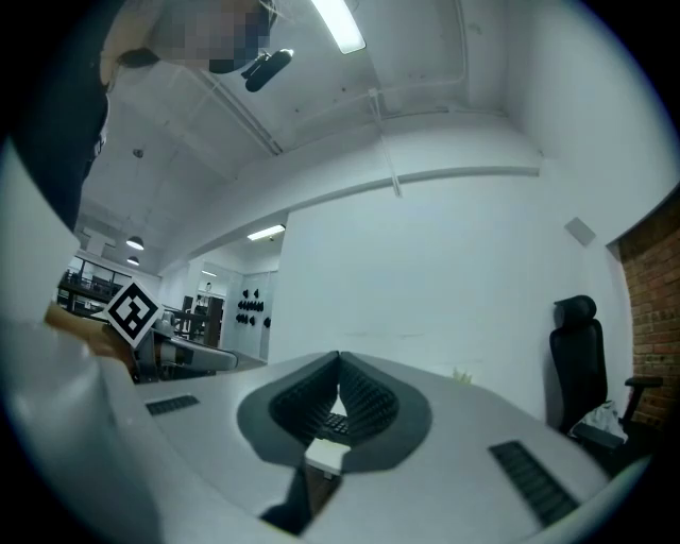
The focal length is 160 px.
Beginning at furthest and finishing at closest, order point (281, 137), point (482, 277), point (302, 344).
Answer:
1. point (281, 137)
2. point (302, 344)
3. point (482, 277)

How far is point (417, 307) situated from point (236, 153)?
3417mm

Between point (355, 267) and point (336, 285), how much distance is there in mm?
177

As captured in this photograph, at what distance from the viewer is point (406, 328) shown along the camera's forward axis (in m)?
0.821

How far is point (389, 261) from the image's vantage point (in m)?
0.977

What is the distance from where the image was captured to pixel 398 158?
3.755ft

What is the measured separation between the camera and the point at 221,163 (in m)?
2.219

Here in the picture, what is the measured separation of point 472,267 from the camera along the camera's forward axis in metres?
0.769

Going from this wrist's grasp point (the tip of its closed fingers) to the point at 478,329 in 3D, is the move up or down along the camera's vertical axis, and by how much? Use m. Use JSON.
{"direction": "down", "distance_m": 0.253}

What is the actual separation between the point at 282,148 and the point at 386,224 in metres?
2.131

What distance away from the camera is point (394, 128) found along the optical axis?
51.25 inches

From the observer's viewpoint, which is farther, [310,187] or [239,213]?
[239,213]

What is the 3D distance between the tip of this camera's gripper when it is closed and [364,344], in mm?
870

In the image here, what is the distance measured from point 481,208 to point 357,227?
34.79 inches

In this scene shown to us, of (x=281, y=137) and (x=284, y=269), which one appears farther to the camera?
(x=281, y=137)

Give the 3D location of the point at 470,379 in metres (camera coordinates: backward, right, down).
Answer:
(-0.541, 0.602, 0.505)

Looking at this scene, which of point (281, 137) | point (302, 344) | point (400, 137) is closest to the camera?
point (302, 344)

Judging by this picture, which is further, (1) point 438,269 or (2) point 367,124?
(2) point 367,124

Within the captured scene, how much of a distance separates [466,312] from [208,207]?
4.338 meters

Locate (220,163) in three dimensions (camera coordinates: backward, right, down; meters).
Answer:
(-2.208, -2.231, -2.015)

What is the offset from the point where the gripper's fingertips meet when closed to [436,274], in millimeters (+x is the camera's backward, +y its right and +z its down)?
(-737, 553, -37)

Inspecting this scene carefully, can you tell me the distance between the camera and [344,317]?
3.216 feet

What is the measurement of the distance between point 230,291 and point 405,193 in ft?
15.858

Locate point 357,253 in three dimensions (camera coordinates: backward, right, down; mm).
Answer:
(-1081, 112, -126)

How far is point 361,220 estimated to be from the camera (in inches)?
45.25

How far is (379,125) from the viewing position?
139.2 cm

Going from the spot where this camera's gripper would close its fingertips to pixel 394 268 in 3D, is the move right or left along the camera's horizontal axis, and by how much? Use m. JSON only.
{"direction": "right", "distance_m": 0.335}
